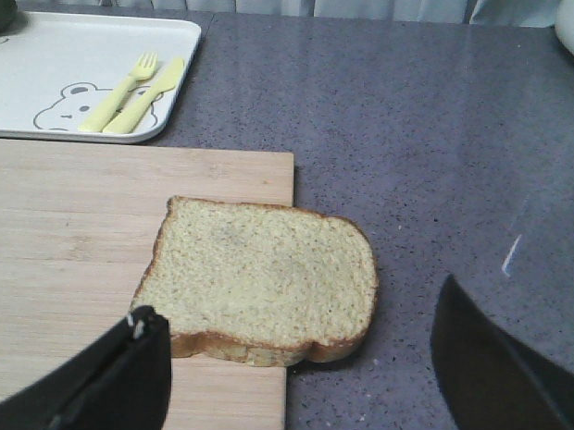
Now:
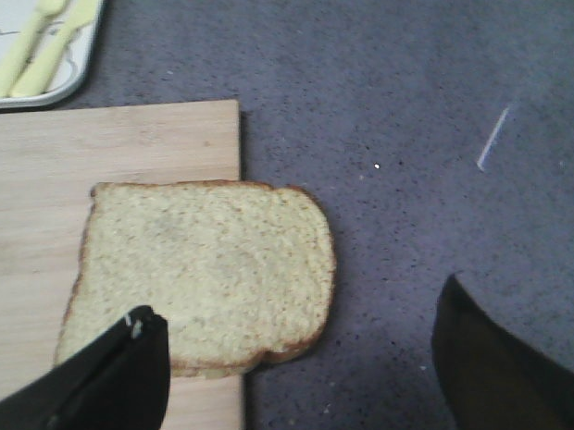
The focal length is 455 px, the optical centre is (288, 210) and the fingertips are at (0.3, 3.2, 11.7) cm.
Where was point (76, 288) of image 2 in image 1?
[149, 271]
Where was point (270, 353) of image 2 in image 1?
[316, 345]
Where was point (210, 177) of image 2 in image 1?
[269, 202]
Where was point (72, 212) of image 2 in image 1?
[146, 220]
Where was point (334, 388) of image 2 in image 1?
[370, 400]
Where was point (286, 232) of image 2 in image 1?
[334, 251]
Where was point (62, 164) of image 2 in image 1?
[141, 184]
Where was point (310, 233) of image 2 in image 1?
[355, 255]
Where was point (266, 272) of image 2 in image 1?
[315, 279]
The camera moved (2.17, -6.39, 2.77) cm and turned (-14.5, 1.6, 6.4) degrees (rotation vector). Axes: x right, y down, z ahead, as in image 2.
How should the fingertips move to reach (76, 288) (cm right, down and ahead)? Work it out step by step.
In image 1: (149, 271)
Lens distortion: small
Without the rotation = (149, 271) rotated by (14.5, -1.6, -6.4) degrees = (137, 171)
Parallax in y = 171 − 288 = -117 px
Pixels from centre = 171 − 210 = -39 px
Depth = (focal length × move down − pixels from centre × move ahead) ÷ parallax = (455 × (-6.39) − (-39) × 2.77) ÷ (-117) = (-2907.45 − (-108.03)) ÷ (-117) = -2799.42 ÷ (-117) = 23.9 cm
Right of the camera = (x − centre x) × depth ÷ focal length = (76 − 288) × 23.9 ÷ 455 = -11.1 cm
Down from the camera = (y − centre y) × depth ÷ focal length = (288 − 210) × 23.9 ÷ 455 = 4.1 cm
From the fingertips = (right, down, depth) − fingertips = (-11.1, 4.1, 23.9) − (0.3, 3.2, 11.7) = (-11.4, 0.9, 12.2) cm
Between the fingers? no
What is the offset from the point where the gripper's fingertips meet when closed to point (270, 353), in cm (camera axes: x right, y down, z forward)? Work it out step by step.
In image 1: (316, 345)
Lens distortion: small
Without the rotation = (316, 345) rotated by (14.5, -1.6, -6.4) degrees = (310, 223)
Parallax in y = 223 − 353 = -130 px
Pixels from centre = 223 − 210 = 13 px
Depth = (focal length × move down − pixels from centre × move ahead) ÷ parallax = (455 × (-6.39) − 13 × 2.77) ÷ (-130) = (-2907.45 − 36.01) ÷ (-130) = -2943.46 ÷ (-130) = 22.6 cm
Right of the camera = (x − centre x) × depth ÷ focal length = (270 − 288) × 22.6 ÷ 455 = -0.9 cm
Down from the camera = (y − centre y) × depth ÷ focal length = (353 − 210) × 22.6 ÷ 455 = 7.1 cm
From the fingertips = (right, down, depth) − fingertips = (-0.9, 7.1, 22.6) − (0.3, 3.2, 11.7) = (-1.2, 3.9, 10.9) cm
Between the fingers? no
